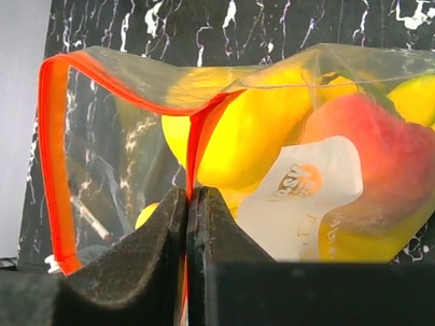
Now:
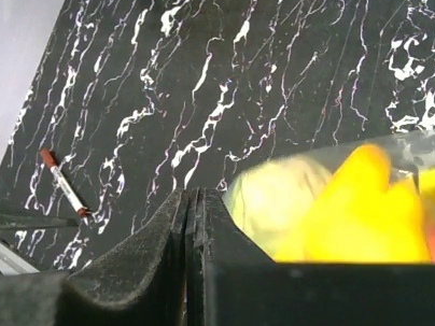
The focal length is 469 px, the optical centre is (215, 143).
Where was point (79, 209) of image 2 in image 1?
[106, 236]
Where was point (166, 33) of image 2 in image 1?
[153, 34]
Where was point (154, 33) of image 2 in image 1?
[141, 37]
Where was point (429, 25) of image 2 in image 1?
out of view
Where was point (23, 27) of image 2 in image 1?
[14, 60]
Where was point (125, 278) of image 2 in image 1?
on the gripper
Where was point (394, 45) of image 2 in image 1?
out of view
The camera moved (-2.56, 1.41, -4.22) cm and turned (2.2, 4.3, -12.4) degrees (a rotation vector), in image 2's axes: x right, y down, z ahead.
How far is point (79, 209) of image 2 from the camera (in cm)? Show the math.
In image 1: (106, 236)
Lens distortion: small
Corrected for the turn = (106, 236) rotated by (-2.2, -4.3, 12.4) degrees = (47, 227)
Shift in x = 47 - 79 = -32 px
Pixels from centre = 47 - 215 = -168 px
Depth = (focal length * move right - pixels from centre * move ahead) / shift = (469 * (-2.56) - (-168) * (-4.22)) / (-32) = (-1200.64 - 708.96) / (-32) = -1909.6 / (-32) = 59.7 cm
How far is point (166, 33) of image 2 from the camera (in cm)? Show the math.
In image 1: (153, 34)
Lens distortion: small
Corrected for the turn = (153, 34) rotated by (-2.2, -4.3, 12.4) degrees = (141, 37)
Shift in x = 141 - 166 = -25 px
Pixels from centre = 141 - 215 = -74 px
Depth = (focal length * move right - pixels from centre * move ahead) / shift = (469 * (-2.56) - (-74) * (-4.22)) / (-25) = (-1200.64 - 312.28) / (-25) = -1512.92 / (-25) = 60.5 cm
